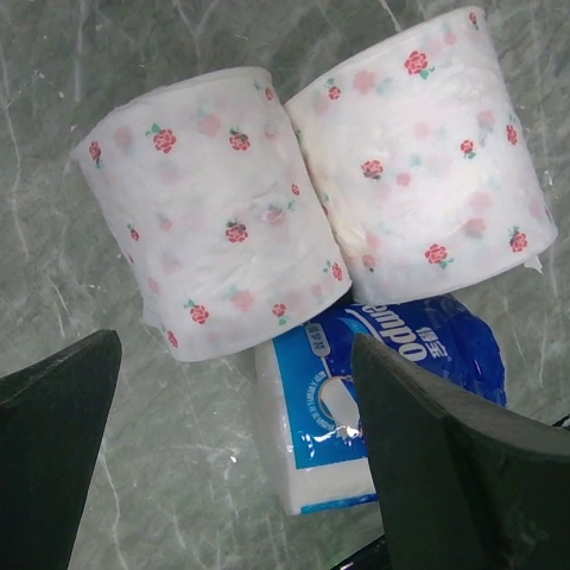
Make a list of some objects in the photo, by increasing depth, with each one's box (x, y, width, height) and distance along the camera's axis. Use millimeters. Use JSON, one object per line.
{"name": "floral toilet paper roll", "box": [72, 68, 278, 293], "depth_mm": 193}
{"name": "floral toilet paper roll", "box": [286, 8, 271, 297], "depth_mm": 204}
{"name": "blue white tissue pack", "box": [254, 296, 252, 218], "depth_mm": 212}

